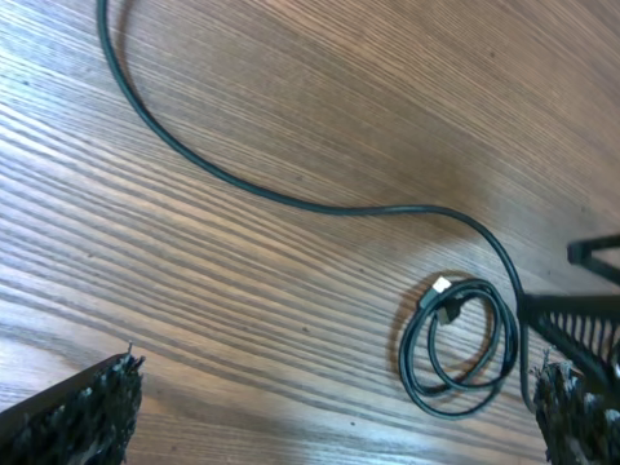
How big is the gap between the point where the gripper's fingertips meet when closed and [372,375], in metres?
0.248

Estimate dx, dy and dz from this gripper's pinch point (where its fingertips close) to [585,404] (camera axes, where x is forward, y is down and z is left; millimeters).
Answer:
(-21, -2, -45)

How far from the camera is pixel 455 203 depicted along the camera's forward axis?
33.0cm

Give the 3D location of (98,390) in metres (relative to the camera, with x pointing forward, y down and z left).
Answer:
(0.083, 0.030, 0.040)

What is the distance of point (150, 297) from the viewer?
0.274 m

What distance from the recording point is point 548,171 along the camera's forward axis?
1.162 feet

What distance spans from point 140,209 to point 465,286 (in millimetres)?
243

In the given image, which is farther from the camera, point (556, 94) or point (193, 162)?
point (556, 94)

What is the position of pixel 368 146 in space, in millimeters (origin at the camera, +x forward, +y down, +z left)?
(304, -63, -43)

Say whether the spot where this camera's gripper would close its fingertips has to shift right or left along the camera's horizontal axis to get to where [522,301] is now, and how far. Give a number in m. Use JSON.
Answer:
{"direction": "right", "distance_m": 0.122}

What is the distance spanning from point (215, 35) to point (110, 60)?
0.206 ft

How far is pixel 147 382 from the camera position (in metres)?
0.280

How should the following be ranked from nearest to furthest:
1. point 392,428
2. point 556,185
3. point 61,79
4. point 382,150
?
point 61,79
point 382,150
point 392,428
point 556,185

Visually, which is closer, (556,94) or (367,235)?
(367,235)

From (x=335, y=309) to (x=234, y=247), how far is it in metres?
0.087

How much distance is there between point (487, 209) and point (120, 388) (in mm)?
317

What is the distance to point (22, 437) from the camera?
0.214ft

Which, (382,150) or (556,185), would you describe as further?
(556,185)

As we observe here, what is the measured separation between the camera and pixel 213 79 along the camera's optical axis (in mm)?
270

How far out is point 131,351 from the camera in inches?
10.81

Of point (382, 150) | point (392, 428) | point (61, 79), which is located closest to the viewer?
point (61, 79)

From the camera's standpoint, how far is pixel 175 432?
0.945ft

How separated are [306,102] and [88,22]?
0.134 meters

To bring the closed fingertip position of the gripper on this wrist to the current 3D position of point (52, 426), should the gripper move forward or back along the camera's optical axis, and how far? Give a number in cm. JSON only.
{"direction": "back", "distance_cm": 2.4}

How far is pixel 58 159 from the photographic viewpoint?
25.1 centimetres

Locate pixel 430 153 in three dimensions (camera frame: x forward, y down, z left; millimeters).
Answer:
(319, -62, -94)

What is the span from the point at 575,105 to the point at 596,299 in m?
0.231
